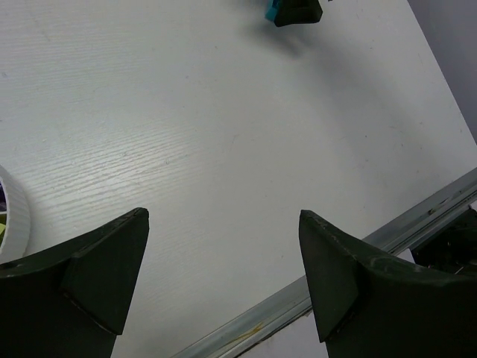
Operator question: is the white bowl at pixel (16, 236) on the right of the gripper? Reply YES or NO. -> NO
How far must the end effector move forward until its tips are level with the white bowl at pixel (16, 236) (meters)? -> 0.03 meters
